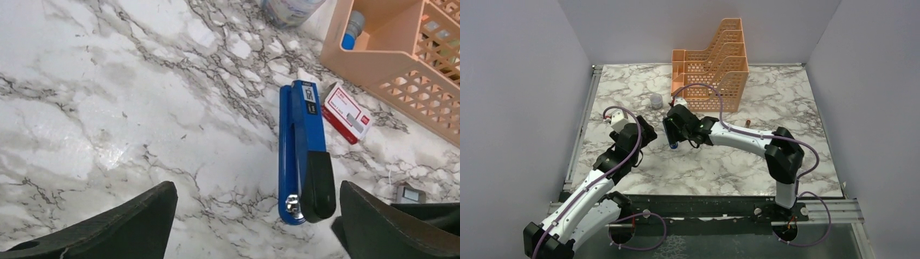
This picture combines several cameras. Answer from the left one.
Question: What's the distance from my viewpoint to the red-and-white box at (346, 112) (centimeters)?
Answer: 36.2 cm

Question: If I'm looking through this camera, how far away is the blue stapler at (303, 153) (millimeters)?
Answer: 296 mm

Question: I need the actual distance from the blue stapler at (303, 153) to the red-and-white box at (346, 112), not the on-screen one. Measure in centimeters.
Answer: 10.0 cm

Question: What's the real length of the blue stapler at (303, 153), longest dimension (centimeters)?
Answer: 14.2 cm

